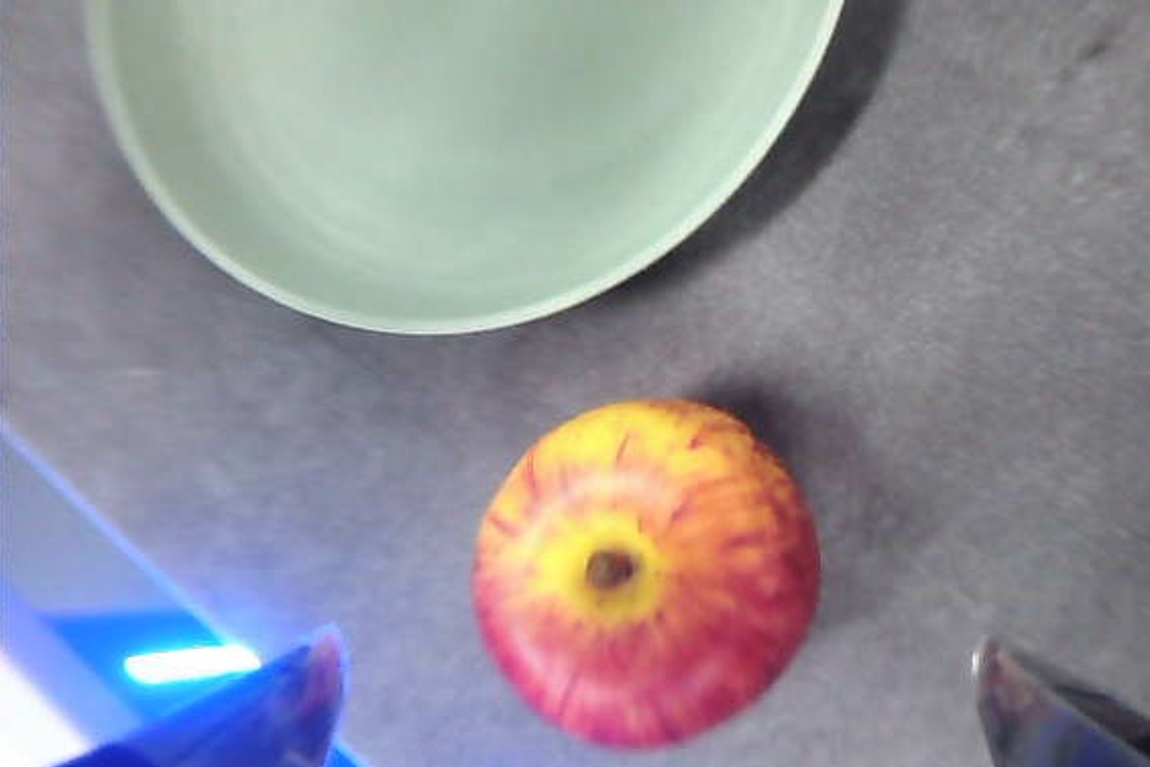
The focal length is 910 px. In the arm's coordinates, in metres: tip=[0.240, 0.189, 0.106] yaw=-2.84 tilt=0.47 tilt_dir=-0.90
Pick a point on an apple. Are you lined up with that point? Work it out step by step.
Apple: pixel (646, 568)
Where the gripper would land: (695, 641)
Gap right in the image ≈ -0.010 m
Gap up in the image ≈ 0.012 m
Image right, in the arm's axes = (cos(yaw), sin(yaw)) = (cos(-2.84), sin(-2.84)) = (-0.955, -0.297)
Image up, in the arm's axes = (-sin(yaw), cos(yaw)) = (0.297, -0.955)
Move = gap right × image right + gap up × image up = -0.010 × (-0.955, -0.297) + 0.012 × (0.297, -0.955) = (0.013, -0.008) m
New position = tip + move = (0.240, 0.189) + (0.013, -0.008) = (0.253, 0.181) m
Length of the move = √(0.013² + (-0.008)²) = 0.015 m
Lined up (within 0.02 m)? 0.015 < 0.02, so yes
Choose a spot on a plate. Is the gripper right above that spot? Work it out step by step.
Plate: pixel (412, 163)
Where the gripper would land: (695, 641)
Gap right in the image ≈ -0.087 m
Gap up in the image ≈ 0.119 m
Image right, in the arm's axes = (cos(yaw), sin(yaw)) = (cos(-2.84), sin(-2.84)) = (-0.955, -0.297)
Image up, in the arm's axes = (-sin(yaw), cos(yaw)) = (0.297, -0.955)
Move = gap right × image right + gap up × image up = -0.087 × (-0.955, -0.297) + 0.119 × (0.297, -0.955) = (0.118, -0.088) m
New position = tip + move = (0.240, 0.189) + (0.118, -0.088) = (0.358, 0.101) m
Length of the move = √(0.118² + (-0.088)²) = 0.147 m
Lined up (within 0.02 m)? 0.147 ≥ 0.02, so no
